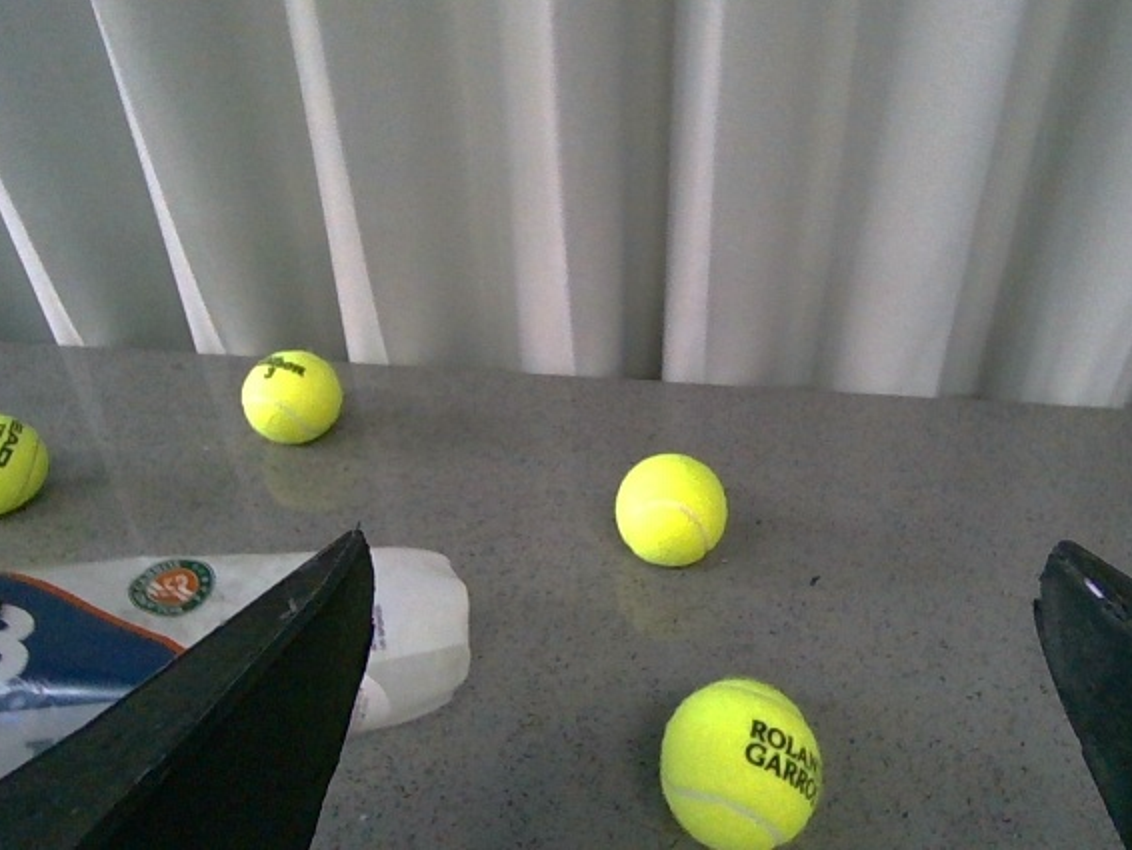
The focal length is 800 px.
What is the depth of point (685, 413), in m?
0.647
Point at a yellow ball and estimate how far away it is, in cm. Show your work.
Position in the image: (739, 745)
Edge pixels: (661, 764), (821, 764)
Size in pixels = 821 - 661 = 160 px
Actual size ~ 6.3 cm
Distance = focal length * actual size / size in pixels = 800 * 6.3 / 160 = 31.5 cm
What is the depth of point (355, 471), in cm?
56.9
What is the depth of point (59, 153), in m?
0.636
